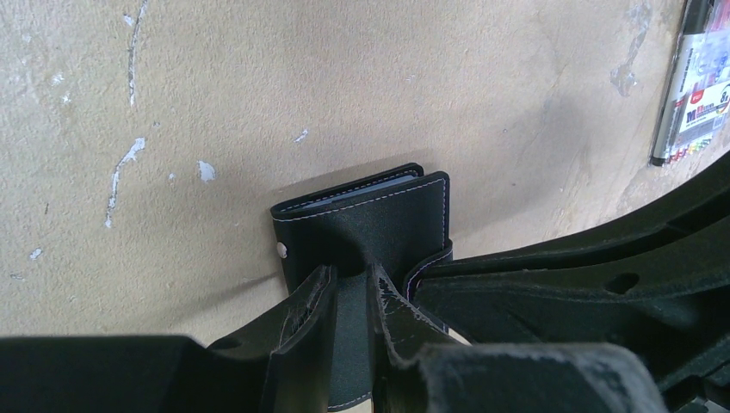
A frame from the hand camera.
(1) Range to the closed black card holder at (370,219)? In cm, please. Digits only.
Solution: 15.4
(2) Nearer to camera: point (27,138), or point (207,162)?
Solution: point (27,138)
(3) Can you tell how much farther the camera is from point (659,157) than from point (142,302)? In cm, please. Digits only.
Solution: 17.4
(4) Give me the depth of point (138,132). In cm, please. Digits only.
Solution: 11.3
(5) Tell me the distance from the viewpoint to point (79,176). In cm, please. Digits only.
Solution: 10.8
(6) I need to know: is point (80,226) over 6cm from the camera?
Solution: Yep
